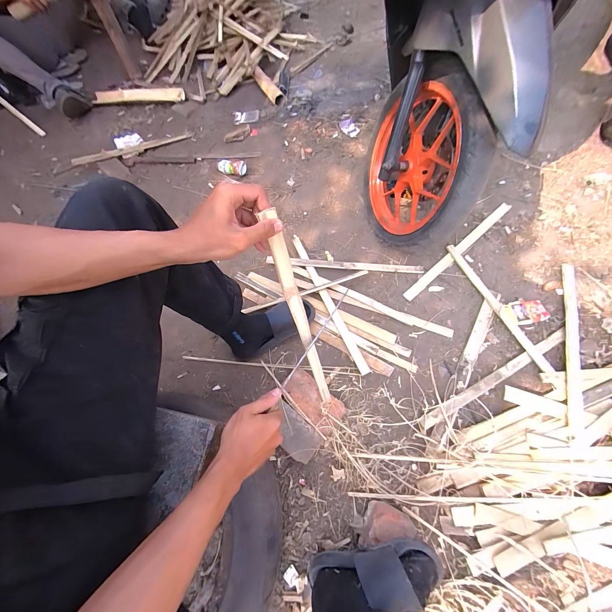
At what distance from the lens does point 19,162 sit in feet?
4.80

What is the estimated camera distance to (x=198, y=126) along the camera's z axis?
4.549 ft

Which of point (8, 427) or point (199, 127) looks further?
point (199, 127)

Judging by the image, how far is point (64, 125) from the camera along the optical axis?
1.44 metres

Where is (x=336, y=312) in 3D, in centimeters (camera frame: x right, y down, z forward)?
(9.3, 2.0, 82.0)

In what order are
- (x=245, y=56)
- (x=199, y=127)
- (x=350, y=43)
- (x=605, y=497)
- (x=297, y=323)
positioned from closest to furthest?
(x=297, y=323) < (x=605, y=497) < (x=199, y=127) < (x=245, y=56) < (x=350, y=43)

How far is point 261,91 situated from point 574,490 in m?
1.97

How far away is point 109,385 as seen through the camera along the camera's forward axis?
36.2cm

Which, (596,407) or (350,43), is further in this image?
(350,43)

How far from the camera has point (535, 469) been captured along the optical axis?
0.60m

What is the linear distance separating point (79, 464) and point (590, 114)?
2.15 metres

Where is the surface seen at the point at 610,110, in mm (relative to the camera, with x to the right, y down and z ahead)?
(1402, -897, 1245)

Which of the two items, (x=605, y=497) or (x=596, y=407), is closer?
(x=605, y=497)

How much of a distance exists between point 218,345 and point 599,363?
1.06 m

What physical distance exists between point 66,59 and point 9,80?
37.7 cm

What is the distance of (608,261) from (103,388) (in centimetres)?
138.2

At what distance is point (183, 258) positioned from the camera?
32.9 centimetres

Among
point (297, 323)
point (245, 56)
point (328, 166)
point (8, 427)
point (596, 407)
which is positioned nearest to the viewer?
point (8, 427)

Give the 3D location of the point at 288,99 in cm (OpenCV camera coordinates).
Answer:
(-9.3, -107.8, 141.7)

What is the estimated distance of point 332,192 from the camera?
1.10m

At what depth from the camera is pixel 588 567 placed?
555mm

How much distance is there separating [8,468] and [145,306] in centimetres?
21.7

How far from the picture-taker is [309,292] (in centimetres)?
86.4
